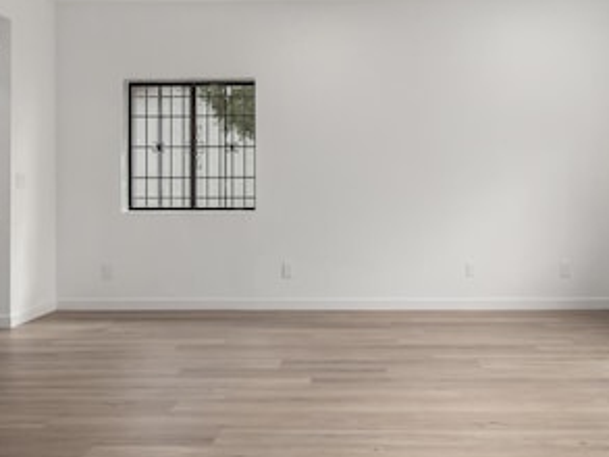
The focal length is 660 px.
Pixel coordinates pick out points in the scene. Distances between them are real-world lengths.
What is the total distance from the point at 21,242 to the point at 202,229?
4.95 feet

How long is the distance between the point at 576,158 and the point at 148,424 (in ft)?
14.6

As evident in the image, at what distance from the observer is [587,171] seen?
590 centimetres

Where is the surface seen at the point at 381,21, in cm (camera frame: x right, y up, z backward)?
(72, 193, -601)

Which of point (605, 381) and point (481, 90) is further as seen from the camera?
point (481, 90)

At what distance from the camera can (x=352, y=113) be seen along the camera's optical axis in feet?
20.0

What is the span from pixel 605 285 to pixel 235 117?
3813mm

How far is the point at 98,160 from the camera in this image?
634cm

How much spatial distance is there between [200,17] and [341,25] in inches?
52.3

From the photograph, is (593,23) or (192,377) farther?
(593,23)

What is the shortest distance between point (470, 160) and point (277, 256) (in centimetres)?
200

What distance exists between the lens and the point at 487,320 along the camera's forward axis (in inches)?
221

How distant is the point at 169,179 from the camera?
6.57 m

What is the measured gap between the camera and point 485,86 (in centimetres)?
595

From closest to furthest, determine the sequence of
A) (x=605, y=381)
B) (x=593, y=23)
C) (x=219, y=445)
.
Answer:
(x=219, y=445), (x=605, y=381), (x=593, y=23)

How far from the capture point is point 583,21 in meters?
5.83

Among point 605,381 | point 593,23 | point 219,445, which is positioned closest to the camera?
point 219,445

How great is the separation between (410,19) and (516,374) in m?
3.48

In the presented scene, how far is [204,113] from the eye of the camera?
21.2ft

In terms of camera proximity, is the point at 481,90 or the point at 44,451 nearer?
the point at 44,451

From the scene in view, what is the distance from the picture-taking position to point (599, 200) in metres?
5.91

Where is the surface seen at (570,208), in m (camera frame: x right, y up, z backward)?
(2.45, 0.19, -5.93)

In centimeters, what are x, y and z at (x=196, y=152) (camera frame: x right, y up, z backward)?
(-103, 75, -654)
